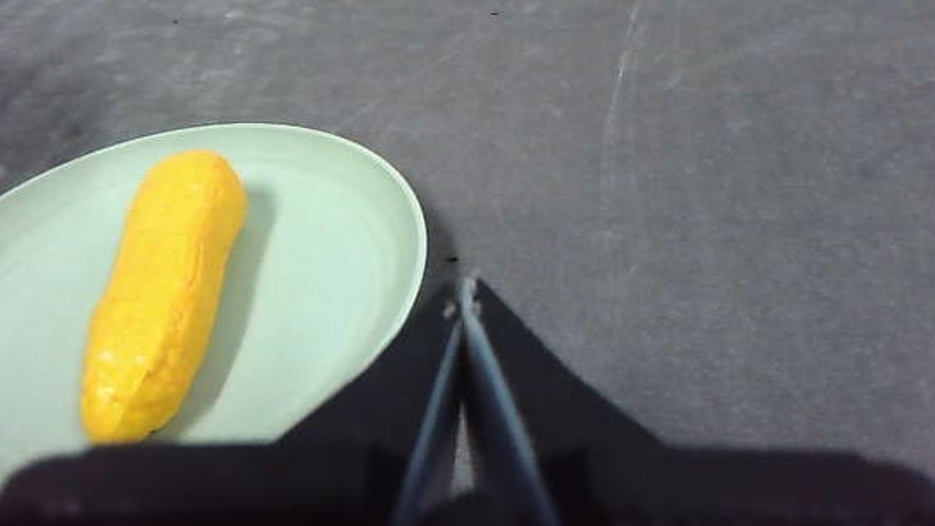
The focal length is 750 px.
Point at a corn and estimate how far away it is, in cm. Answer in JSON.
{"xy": [163, 288], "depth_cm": 25.5}
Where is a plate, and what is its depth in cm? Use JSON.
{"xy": [333, 238], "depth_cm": 32.0}
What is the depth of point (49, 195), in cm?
33.5
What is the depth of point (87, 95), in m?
0.455
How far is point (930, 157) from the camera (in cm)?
34.5
